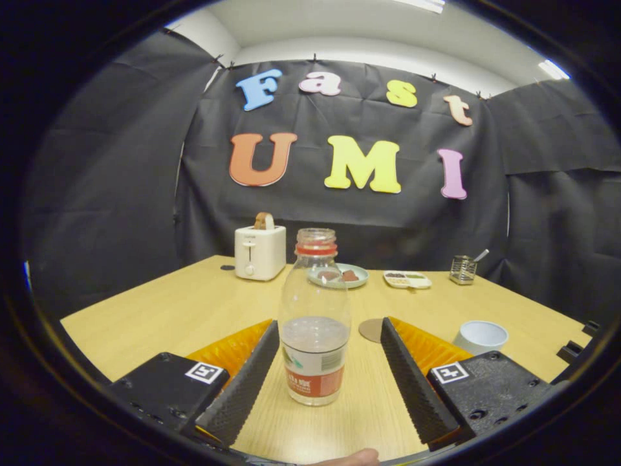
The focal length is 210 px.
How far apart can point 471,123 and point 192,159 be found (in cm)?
156.4

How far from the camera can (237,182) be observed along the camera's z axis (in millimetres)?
878

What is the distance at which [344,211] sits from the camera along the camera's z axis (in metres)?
0.865

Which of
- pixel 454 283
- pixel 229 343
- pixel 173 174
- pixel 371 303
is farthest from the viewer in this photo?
pixel 173 174

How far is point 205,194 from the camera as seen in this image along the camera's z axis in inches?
34.23

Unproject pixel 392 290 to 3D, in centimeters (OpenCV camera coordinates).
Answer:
(24.1, 19.6, 56.5)

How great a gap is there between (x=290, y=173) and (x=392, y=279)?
643 millimetres

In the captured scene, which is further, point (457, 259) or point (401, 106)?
point (401, 106)

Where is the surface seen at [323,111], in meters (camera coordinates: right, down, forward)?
(0.046, -0.690, 0.864)

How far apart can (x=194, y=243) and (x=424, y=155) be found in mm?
1216

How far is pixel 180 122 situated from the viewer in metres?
0.742

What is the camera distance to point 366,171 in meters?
0.863

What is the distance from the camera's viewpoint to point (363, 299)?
0.499 m

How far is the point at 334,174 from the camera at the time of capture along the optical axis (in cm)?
86.9

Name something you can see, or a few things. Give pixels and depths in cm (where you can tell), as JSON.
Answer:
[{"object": "white cup", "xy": [480, 336]}, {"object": "pale wooden tabletop", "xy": [169, 317], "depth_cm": 28.4}, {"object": "round brown coaster", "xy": [370, 329], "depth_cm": 34.3}, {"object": "small divided dish", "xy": [406, 279], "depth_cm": 61.9}, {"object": "bottle", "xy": [315, 323]}, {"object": "plate", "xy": [356, 276], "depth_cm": 64.7}]

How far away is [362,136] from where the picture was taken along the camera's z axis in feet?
2.830

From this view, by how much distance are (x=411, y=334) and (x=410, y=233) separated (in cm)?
83.6

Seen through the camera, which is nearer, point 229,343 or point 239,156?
point 229,343
